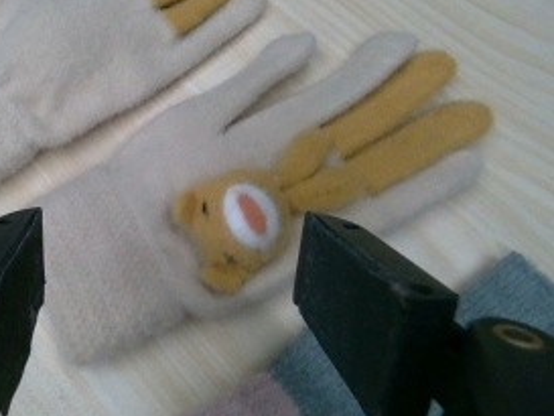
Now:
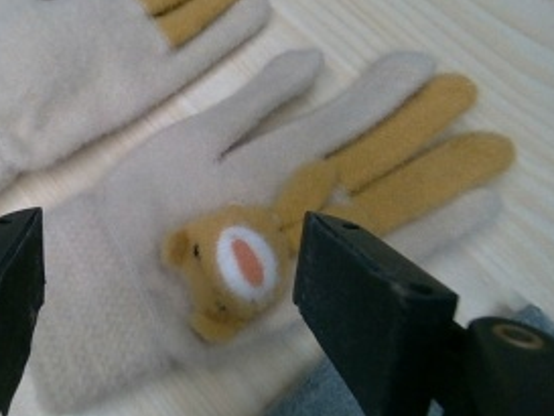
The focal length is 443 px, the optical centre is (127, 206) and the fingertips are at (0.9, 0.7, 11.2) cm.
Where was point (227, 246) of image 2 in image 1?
[233, 200]
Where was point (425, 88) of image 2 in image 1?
[408, 63]
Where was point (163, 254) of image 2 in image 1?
[174, 214]
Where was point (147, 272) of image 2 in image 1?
[159, 232]
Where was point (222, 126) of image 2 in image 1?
[225, 103]
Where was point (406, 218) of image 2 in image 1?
[396, 177]
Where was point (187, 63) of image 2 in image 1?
[191, 50]
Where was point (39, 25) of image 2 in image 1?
[57, 16]
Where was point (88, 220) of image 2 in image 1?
[103, 188]
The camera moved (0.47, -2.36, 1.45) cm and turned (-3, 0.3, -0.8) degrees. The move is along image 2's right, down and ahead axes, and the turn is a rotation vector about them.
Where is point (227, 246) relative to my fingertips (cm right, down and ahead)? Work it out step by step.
In image 1: (233, 200)
Lens distortion: small
Without the rotation = (233, 200) rotated by (3, -0.3, 0.8) degrees = (231, 178)
Disparity in y = 178 - 246 = -68 px
Pixels from centre = 178 - 206 = -28 px
Depth = (focal length * move down - pixels from centre * move ahead) / disparity = (443 * (-2.36) - (-28) * 1.45) / (-68) = (-1045.48 - (-40.6)) / (-68) = -1004.88 / (-68) = 14.8 cm
Right of the camera = (x - centre x) * depth / focal length = (227 - 127) * 14.8 / 443 = 3.3 cm
Down from the camera = (y - centre y) * depth / focal length = (246 - 206) * 14.8 / 443 = 1.3 cm
Offset = (right, down, depth) - fingertips = (3.3, 1.3, 14.8) - (0.9, 0.7, 11.2) = (2.4, 0.6, 3.6) cm
Between the fingers? no
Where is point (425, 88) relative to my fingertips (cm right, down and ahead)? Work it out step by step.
In image 1: (408, 63)
Lens distortion: small
Without the rotation = (408, 63) rotated by (3, -0.3, 0.8) degrees = (412, 41)
Disparity in y = 41 - 88 = -47 px
Pixels from centre = 41 - 206 = -165 px
Depth = (focal length * move down - pixels from centre * move ahead) / disparity = (443 * (-2.36) - (-165) * 1.45) / (-47) = (-1045.48 - (-239.25)) / (-47) = -806.23 / (-47) = 17.2 cm
Right of the camera ≈ 11.7 cm
Down from the camera ≈ -4.7 cm
Offset = (right, down, depth) - fingertips = (11.7, -4.7, 17.2) - (0.9, 0.7, 11.2) = (10.8, -5.4, 6.0) cm
Between the fingers? no
